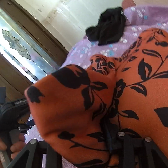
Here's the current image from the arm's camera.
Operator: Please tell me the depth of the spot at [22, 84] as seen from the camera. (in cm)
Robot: 75.2 centimetres.
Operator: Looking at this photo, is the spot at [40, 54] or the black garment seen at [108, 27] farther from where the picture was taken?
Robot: The spot at [40, 54] lies farther out.
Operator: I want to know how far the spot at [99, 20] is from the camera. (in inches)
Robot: The camera is 21.3 inches from the spot at [99, 20].
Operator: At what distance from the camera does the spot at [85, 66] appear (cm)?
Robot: 38.2 centimetres or so.
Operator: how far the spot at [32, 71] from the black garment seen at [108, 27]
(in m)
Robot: My estimate is 0.828 metres.
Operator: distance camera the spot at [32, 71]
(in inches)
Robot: 33.5 inches from the camera.
